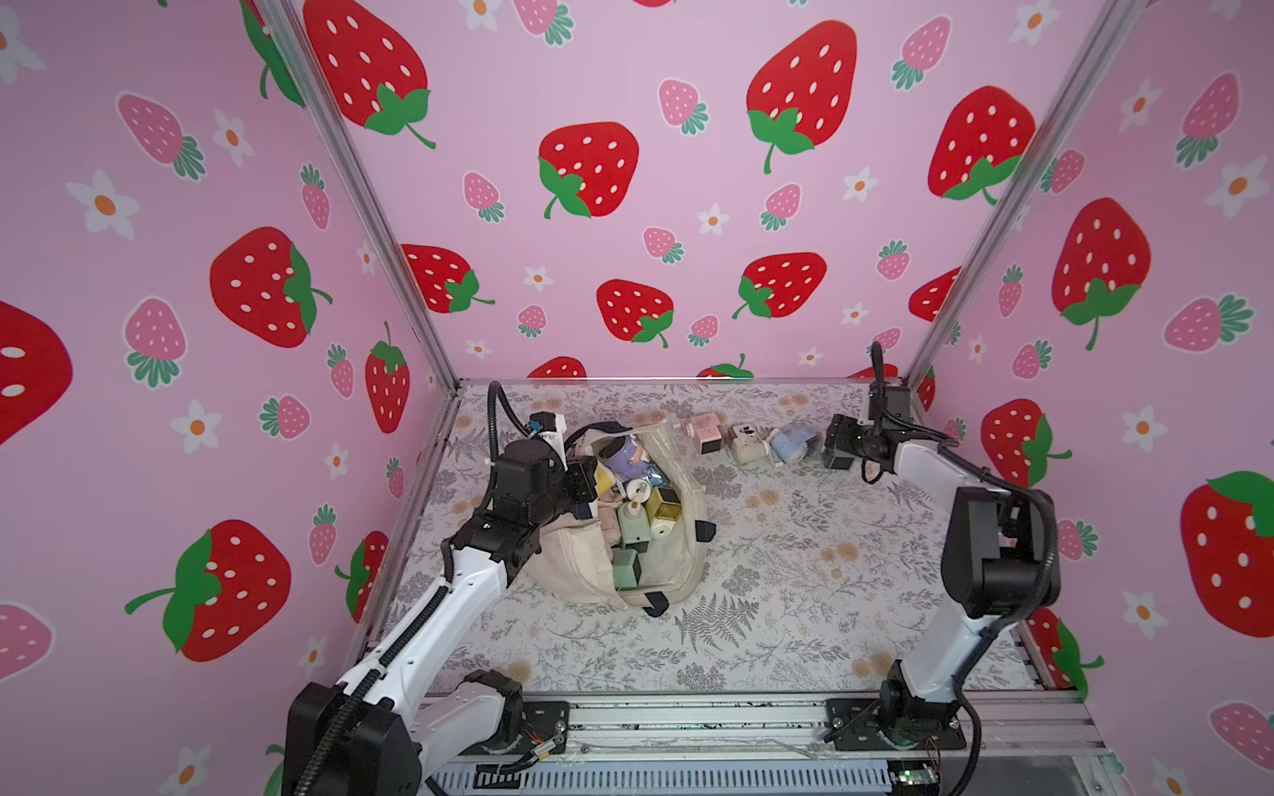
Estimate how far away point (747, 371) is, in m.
1.25
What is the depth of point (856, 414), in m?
1.17
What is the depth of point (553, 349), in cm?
120.3
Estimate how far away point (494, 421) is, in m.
0.59
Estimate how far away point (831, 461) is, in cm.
104.4
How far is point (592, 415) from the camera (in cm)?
117.1
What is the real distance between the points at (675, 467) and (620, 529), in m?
0.17
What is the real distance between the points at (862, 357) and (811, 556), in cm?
55.7
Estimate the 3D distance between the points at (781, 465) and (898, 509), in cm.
25.0
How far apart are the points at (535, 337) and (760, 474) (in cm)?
62.2
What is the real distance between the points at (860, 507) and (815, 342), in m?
0.42
